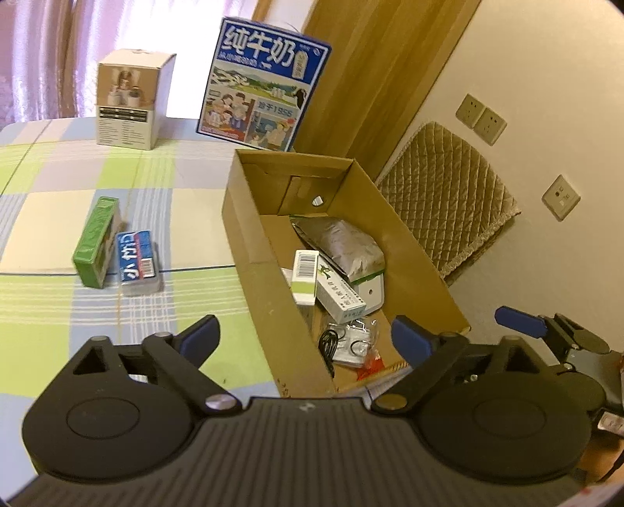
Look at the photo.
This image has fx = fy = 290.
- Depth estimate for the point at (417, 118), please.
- 906mm.
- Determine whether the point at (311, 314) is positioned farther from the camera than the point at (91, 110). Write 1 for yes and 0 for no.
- 0
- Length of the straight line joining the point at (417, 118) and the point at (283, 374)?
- 950mm.
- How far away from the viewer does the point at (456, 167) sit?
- 744mm.
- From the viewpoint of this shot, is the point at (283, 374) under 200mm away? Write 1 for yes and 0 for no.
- 0
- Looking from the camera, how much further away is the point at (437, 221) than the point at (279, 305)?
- 517mm.
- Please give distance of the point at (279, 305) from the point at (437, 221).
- 676mm.
